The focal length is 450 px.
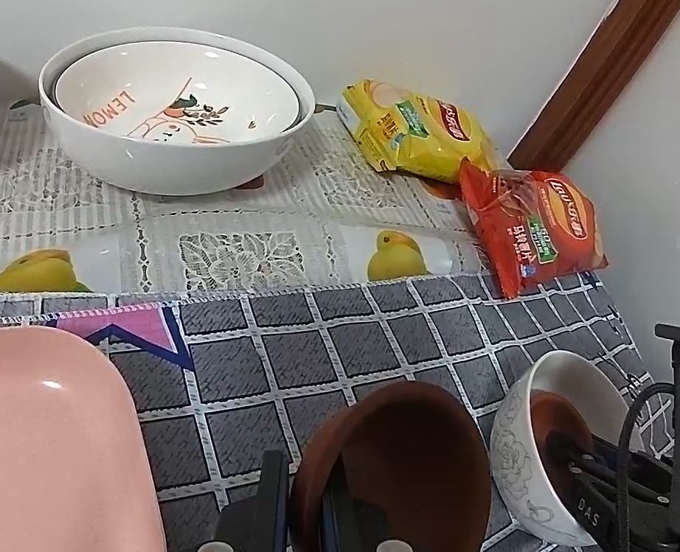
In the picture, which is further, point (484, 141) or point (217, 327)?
point (484, 141)

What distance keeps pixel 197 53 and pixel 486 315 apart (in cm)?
32.1

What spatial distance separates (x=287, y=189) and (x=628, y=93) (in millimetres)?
528

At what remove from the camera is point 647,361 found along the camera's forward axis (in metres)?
0.52

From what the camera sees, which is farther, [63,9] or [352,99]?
[352,99]

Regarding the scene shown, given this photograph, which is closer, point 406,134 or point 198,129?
point 198,129

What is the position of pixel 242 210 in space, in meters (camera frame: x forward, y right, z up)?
(0.305, -0.066, 0.046)

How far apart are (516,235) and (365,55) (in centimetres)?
25.1

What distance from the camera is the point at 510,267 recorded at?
0.35 metres

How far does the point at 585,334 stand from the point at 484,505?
339 mm

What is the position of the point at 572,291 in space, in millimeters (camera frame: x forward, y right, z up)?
(439, 248, -8)

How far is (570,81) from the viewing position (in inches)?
22.10

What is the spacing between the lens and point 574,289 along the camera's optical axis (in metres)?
0.44

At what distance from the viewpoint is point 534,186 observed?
386mm

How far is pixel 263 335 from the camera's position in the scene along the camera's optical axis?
0.25 m

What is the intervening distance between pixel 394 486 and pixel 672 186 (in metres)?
0.59

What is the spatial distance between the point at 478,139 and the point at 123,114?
1.142ft

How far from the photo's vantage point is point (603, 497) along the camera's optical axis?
16.9cm

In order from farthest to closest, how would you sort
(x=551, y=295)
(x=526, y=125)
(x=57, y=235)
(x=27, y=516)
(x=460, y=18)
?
(x=526, y=125), (x=460, y=18), (x=551, y=295), (x=57, y=235), (x=27, y=516)

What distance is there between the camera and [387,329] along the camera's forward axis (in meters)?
0.29

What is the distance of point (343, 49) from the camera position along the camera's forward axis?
1.428ft

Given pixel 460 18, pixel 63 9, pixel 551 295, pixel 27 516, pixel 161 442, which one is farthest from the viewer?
pixel 460 18

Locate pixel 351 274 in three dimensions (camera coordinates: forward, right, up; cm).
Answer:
(30.9, 0.8, 0.1)
